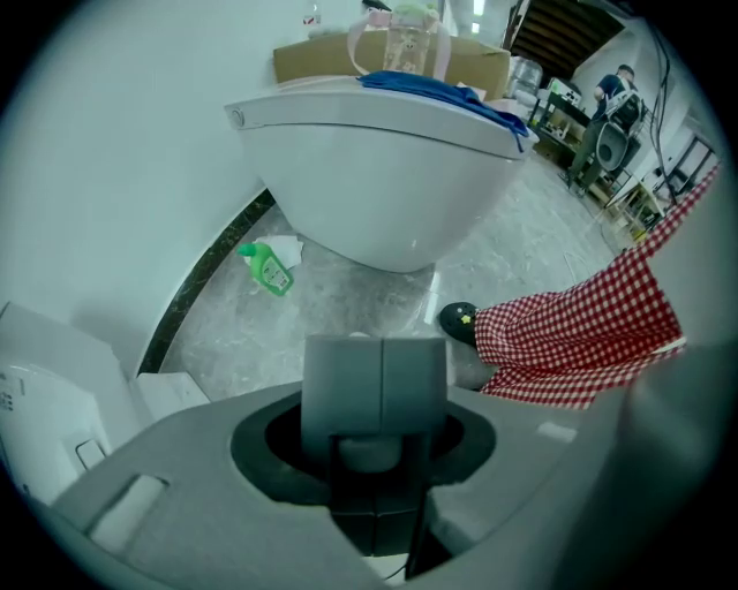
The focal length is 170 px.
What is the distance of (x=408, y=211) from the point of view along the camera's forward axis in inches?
12.65

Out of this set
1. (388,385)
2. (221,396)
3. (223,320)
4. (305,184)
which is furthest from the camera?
(223,320)

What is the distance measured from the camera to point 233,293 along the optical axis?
1.846 ft

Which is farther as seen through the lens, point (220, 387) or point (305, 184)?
point (220, 387)

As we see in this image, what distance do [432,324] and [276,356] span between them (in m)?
0.49

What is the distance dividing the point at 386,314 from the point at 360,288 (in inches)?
4.72

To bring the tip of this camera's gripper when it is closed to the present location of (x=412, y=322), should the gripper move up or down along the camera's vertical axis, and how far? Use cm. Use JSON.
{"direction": "down", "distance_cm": 4.0}

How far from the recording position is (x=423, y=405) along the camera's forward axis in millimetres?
65

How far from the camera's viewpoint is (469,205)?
0.28m

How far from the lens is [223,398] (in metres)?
0.42

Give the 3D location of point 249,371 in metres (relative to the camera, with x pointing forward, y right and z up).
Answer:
(0.459, -0.358, -0.249)

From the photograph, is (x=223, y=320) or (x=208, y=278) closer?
(x=223, y=320)

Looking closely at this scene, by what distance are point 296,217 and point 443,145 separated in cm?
48.6

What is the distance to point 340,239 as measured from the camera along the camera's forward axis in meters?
0.52

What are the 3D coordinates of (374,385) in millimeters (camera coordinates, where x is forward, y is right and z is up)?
(68, 4, -39)

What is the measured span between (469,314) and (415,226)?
0.30 meters

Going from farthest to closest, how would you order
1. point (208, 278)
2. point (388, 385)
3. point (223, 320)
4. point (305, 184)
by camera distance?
point (208, 278), point (223, 320), point (305, 184), point (388, 385)

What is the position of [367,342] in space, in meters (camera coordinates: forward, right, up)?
(0.074, 0.001, -0.022)

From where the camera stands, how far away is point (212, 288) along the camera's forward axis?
0.57m

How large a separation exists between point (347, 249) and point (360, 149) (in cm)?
32.8

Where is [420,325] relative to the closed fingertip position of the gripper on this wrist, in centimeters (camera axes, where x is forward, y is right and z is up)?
(40.9, 16.6, -5.0)

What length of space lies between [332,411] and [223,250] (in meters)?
0.82

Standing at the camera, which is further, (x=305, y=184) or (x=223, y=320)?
(x=223, y=320)

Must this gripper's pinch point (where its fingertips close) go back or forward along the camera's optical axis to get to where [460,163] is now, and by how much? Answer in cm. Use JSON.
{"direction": "forward", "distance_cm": 9.2}

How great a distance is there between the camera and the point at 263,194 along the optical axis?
67.4 cm

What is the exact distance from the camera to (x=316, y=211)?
45.3 cm

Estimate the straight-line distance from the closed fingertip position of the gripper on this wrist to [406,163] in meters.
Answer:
0.29
